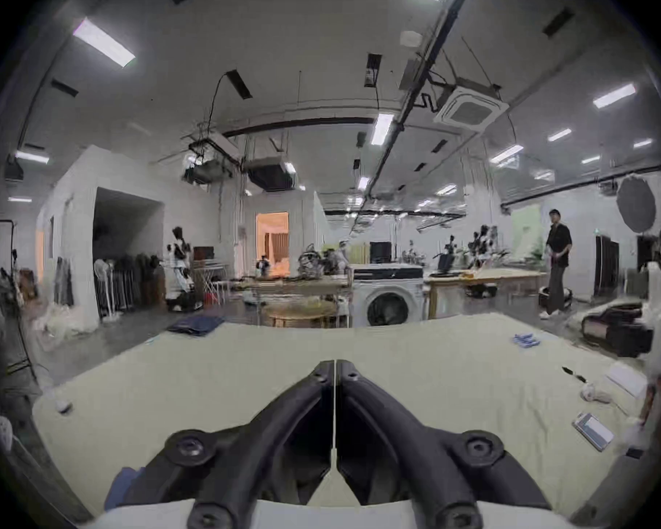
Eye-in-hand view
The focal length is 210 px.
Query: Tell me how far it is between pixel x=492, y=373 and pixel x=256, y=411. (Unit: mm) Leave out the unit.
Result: 746
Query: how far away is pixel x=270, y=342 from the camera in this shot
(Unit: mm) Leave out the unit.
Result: 895
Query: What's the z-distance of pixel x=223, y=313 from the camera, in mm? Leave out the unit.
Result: 3319
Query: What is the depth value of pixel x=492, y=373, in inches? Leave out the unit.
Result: 19.6
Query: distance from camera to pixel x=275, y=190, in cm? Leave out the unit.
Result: 659.6
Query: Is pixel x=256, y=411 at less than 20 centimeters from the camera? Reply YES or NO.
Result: NO
